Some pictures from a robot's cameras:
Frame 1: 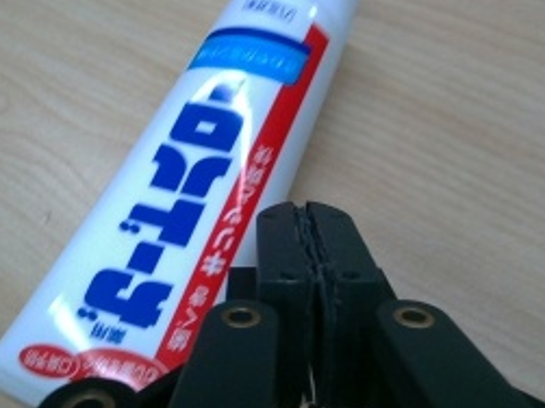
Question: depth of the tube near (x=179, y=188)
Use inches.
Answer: Around 5 inches.

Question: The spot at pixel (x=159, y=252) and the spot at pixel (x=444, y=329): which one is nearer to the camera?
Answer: The spot at pixel (x=444, y=329).

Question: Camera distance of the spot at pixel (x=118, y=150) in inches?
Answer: Around 6 inches.

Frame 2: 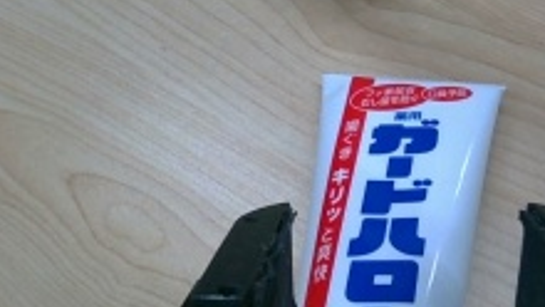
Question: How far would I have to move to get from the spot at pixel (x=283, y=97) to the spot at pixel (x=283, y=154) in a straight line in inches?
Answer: Around 1 inch.

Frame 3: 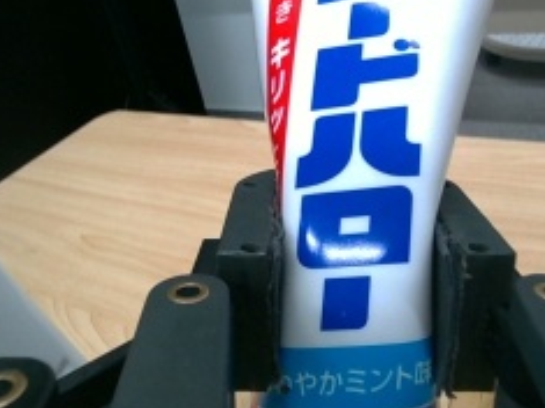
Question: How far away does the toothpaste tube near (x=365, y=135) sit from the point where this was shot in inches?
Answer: Around 3 inches.

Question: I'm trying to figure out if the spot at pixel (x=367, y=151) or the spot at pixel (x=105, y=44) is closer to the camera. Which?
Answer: The spot at pixel (x=367, y=151).

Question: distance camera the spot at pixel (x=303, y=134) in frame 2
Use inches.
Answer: Around 7 inches.

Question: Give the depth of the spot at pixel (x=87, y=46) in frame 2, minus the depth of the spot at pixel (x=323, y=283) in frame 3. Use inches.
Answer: 6 inches.

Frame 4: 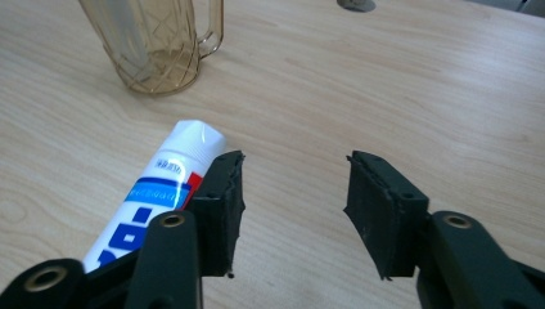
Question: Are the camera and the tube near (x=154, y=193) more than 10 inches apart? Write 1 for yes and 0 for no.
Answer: 0

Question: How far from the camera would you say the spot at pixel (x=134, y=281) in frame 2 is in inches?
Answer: Around 7 inches.

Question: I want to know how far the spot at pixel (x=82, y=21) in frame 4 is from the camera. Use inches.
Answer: Around 12 inches.

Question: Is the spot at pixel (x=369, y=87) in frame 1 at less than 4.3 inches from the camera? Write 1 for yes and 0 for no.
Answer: 0

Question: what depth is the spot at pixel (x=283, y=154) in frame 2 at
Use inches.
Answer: Around 7 inches.

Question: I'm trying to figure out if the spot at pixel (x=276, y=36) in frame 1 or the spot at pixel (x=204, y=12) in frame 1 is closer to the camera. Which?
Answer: The spot at pixel (x=276, y=36) in frame 1.

